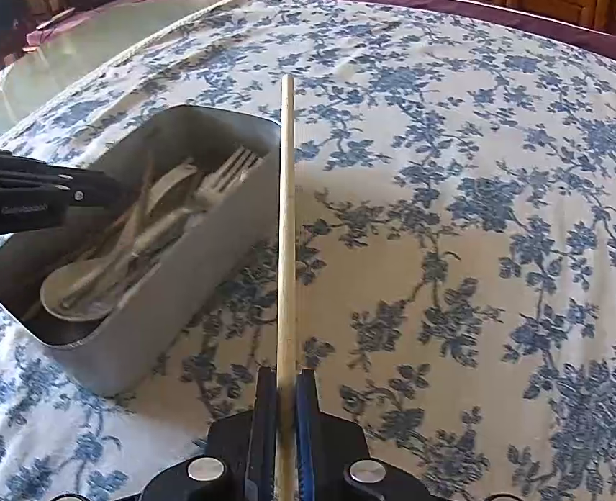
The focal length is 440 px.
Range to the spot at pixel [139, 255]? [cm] 27.2 centimeters
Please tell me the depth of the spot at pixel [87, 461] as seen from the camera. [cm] 19.5 centimeters
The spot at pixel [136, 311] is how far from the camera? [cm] 20.7 centimeters
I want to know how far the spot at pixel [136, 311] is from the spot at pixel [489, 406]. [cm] 18.6 centimeters
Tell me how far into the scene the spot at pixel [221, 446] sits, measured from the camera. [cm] 8.2 centimeters
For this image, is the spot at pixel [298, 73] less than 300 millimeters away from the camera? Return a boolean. False
